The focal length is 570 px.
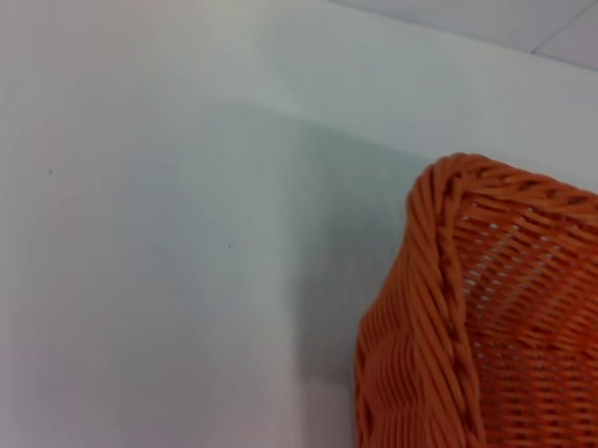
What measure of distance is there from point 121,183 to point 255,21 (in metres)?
0.143

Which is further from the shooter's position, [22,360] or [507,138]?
[507,138]

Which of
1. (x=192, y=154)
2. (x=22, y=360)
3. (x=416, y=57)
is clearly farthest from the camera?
(x=416, y=57)

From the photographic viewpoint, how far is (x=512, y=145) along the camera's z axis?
0.410m

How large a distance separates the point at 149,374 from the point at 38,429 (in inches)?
1.65

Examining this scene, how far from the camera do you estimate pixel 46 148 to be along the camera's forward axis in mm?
241

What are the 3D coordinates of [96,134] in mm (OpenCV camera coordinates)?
(-87, -41, 255)

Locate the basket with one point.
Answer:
(467, 316)

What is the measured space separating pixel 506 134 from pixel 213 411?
0.971ft

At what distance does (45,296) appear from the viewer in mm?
216

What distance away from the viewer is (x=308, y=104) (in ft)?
1.074

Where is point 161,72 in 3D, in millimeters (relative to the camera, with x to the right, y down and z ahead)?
(-66, -77, 286)

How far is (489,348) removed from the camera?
0.288 metres

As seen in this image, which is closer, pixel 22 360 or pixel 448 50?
pixel 22 360

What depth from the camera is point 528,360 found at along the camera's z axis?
286 mm

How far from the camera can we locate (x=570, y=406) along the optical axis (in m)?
0.276

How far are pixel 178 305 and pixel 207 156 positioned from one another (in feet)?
0.258

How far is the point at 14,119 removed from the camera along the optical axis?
23.9 cm
